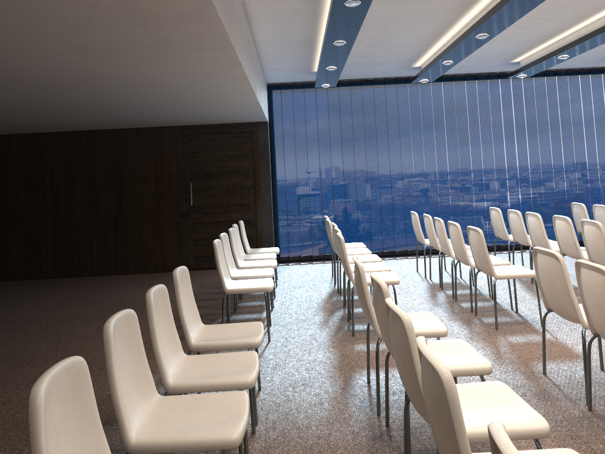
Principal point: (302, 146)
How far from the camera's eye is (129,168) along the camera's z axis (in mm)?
8783

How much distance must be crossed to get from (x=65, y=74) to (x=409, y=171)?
20.1 feet

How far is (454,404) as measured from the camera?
138 cm

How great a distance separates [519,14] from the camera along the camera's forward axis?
5056mm

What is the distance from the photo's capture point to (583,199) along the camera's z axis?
910cm

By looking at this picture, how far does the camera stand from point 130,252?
869 centimetres

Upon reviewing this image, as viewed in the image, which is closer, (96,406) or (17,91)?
(96,406)

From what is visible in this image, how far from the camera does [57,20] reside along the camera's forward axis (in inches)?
123

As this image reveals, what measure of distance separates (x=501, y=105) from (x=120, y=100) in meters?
6.61

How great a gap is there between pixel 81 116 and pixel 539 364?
20.4 feet

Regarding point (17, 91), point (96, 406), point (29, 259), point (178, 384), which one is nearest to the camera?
point (96, 406)

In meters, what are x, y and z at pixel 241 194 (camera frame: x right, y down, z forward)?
(-1.04, 0.81, 8.84)

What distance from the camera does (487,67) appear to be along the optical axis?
870 centimetres

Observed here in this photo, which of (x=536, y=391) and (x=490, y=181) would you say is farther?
(x=490, y=181)

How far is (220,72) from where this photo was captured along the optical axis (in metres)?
4.82

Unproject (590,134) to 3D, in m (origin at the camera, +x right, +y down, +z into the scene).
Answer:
(5.11, -0.22, 9.18)

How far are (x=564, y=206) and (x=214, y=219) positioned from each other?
612 centimetres

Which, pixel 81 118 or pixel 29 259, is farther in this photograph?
pixel 29 259

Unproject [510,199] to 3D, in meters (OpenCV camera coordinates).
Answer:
(3.64, 0.92, 9.06)

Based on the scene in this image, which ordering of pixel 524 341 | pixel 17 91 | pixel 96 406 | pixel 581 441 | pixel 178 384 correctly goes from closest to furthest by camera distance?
pixel 96 406, pixel 178 384, pixel 581 441, pixel 524 341, pixel 17 91

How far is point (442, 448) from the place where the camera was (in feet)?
4.85

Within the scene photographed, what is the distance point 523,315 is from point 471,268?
639mm

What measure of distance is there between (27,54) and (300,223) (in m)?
5.86
